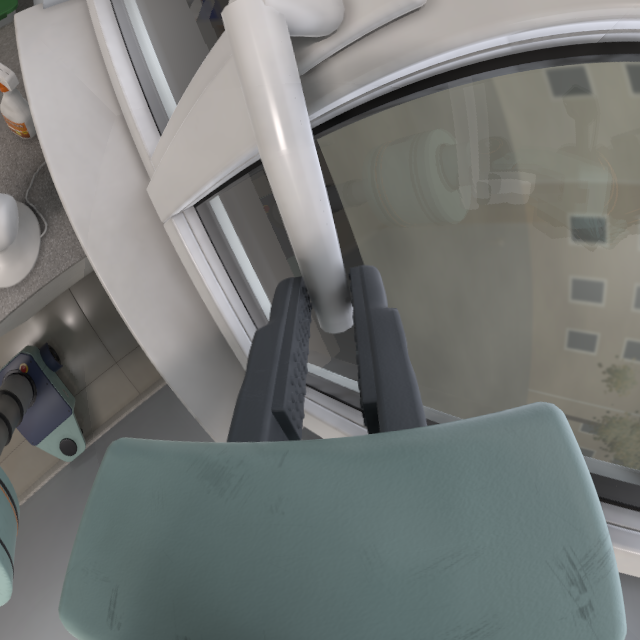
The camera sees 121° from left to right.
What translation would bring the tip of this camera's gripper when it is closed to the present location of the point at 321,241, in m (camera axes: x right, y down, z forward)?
(-0.004, 0.000, -0.038)

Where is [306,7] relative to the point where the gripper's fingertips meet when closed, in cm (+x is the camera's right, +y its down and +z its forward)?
(-0.8, -6.7, -7.8)

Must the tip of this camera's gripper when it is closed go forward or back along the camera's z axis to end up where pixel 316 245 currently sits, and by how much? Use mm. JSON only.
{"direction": "back", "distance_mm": 38}

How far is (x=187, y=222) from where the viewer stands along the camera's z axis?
364mm

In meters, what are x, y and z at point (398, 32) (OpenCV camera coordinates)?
(0.027, -0.097, 0.067)

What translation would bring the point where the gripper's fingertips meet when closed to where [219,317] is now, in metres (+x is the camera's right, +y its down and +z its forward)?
(-0.152, 0.021, 0.296)

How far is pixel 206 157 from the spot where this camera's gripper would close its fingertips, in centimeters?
15.1

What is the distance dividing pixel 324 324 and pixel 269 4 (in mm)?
112

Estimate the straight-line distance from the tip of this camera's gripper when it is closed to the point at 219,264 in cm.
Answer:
30.7

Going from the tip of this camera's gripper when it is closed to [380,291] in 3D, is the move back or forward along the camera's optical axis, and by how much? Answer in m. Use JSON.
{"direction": "back", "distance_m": 0.037}

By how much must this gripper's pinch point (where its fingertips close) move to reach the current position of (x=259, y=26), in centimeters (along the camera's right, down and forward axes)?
(-2.0, -5.3, -8.1)

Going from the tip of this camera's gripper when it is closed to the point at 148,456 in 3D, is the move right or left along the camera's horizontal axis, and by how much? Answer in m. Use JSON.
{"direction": "left", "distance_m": 0.035}

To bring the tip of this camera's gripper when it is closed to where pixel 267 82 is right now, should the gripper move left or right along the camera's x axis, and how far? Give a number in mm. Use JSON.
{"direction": "left", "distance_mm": 18}

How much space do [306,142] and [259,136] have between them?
0.045ft

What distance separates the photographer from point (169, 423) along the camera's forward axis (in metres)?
1.160

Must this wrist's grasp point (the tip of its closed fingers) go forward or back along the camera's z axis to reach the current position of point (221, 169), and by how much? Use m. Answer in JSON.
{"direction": "forward", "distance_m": 0.063}

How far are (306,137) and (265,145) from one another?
0.012m

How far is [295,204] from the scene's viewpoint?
8.6cm

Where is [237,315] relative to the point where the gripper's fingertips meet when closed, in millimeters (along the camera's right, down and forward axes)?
(-124, 18, 296)

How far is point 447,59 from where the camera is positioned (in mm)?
73
